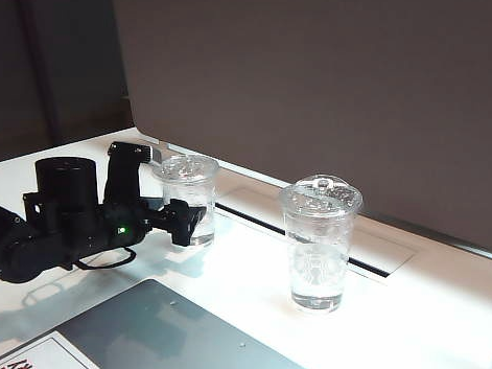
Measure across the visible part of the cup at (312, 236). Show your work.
Actual size ≈ 16.2 cm
Opposite edges: (298, 304), (326, 175)
Size in the image = √((326 - 298)² + (304 - 175)²) = 132 px
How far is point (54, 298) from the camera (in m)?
0.616
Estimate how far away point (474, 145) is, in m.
0.621
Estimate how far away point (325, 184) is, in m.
0.552
